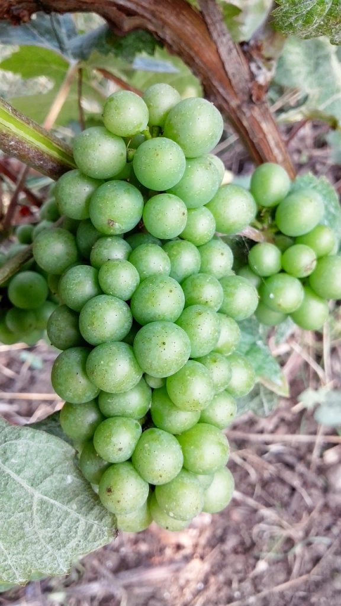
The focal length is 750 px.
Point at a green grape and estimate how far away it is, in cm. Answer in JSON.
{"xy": [194, 126], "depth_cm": 18.3}
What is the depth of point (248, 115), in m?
0.233
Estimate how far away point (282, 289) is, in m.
0.213
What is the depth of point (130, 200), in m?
0.181
